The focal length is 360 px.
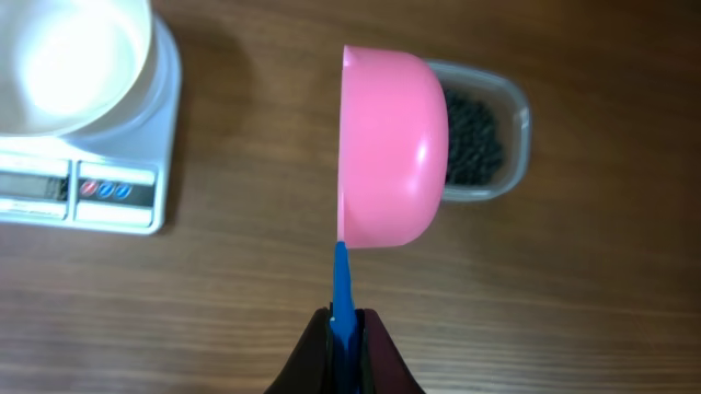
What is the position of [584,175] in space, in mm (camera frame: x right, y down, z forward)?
(288, -25, 427)

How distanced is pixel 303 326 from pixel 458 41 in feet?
1.181

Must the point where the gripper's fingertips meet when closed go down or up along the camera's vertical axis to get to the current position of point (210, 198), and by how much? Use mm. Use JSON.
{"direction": "up", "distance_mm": 33}

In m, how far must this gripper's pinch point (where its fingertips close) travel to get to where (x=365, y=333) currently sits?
0.020

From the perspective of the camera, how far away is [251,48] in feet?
1.206

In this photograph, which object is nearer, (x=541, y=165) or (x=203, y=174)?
(x=203, y=174)

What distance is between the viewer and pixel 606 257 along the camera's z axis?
42.8 centimetres

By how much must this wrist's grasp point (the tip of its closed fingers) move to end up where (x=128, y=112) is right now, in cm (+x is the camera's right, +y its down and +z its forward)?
(-17.8, -10.4, 19.3)

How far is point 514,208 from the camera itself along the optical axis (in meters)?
0.410

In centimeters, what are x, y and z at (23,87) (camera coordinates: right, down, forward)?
(-27.3, -9.2, 29.7)

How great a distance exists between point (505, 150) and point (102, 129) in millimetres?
359

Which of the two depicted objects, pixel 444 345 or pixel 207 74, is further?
pixel 444 345

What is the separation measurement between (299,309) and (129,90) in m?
0.247

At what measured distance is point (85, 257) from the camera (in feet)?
1.096

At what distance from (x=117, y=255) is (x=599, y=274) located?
0.534 metres

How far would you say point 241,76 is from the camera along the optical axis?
365 mm

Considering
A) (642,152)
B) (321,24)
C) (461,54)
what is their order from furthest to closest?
(642,152) > (461,54) > (321,24)

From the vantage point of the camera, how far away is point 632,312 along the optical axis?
0.431 metres

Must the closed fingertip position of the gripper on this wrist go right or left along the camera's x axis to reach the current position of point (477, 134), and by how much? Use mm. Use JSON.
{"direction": "right", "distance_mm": 127}

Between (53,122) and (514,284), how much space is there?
477mm

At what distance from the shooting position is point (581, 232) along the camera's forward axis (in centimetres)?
42.3

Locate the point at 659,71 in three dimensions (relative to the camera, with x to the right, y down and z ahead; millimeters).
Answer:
(401, -160, 451)

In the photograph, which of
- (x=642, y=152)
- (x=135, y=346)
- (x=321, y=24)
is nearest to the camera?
(x=135, y=346)

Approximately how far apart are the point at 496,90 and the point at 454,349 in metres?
0.278

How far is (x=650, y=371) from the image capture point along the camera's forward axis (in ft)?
1.414

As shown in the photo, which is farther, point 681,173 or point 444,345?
point 681,173

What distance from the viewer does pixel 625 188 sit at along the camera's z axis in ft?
1.430
